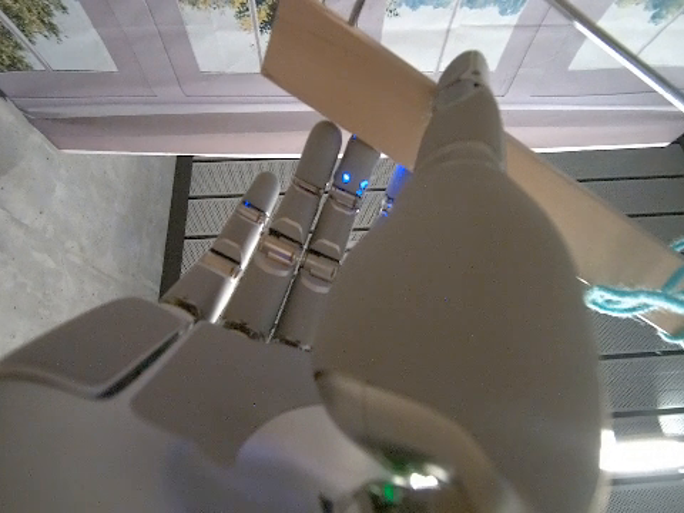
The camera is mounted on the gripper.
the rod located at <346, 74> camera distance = 123 mm
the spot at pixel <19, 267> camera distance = 686 mm
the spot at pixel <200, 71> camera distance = 594 mm
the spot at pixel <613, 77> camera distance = 678 mm
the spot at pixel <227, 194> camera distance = 1476 mm
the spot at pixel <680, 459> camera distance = 1202 mm
